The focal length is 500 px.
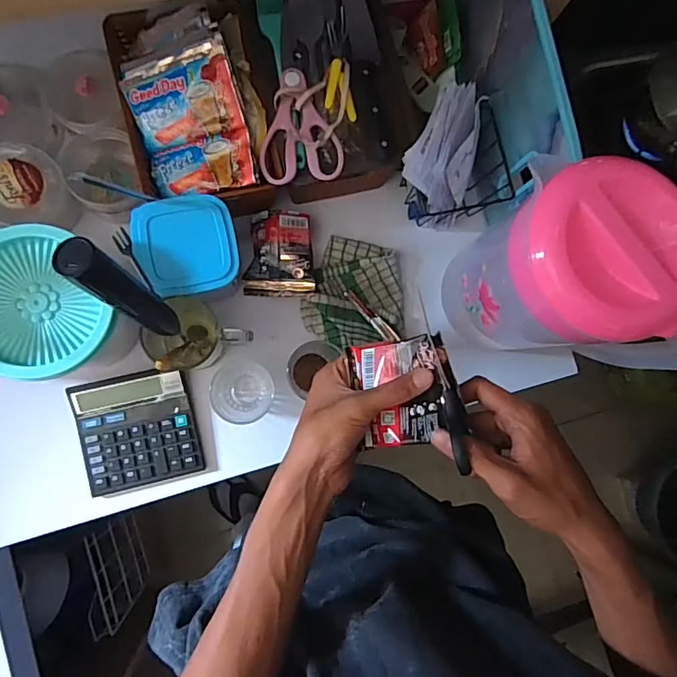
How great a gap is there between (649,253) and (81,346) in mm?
487

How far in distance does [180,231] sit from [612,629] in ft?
1.634

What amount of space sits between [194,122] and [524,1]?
352 millimetres

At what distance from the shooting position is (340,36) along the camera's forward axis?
539 mm

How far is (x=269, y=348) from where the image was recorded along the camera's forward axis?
2.003ft

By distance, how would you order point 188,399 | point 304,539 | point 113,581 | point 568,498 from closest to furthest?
point 568,498 < point 304,539 < point 188,399 < point 113,581

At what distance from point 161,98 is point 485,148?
38.2cm

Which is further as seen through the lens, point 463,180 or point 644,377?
point 644,377

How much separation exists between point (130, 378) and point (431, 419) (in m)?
0.379

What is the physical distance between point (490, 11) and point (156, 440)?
0.615 meters

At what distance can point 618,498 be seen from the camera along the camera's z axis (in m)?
1.499

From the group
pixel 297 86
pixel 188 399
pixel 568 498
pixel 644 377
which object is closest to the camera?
pixel 568 498

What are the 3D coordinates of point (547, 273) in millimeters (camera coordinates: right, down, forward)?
(171, -53, 405)

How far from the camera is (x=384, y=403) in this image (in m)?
0.382

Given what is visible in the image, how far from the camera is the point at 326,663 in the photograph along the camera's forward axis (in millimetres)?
374

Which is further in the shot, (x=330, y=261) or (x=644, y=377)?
(x=644, y=377)

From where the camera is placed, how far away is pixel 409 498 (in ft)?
1.711

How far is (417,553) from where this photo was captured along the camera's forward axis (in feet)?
1.524

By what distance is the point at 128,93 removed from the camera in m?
0.508

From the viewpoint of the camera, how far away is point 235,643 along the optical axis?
34.9 cm

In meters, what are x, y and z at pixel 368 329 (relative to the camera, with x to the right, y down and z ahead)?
(0.037, -0.011, 0.608)

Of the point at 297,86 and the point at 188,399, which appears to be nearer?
the point at 297,86

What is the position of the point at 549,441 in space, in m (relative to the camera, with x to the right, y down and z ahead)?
(0.149, 0.073, 0.351)
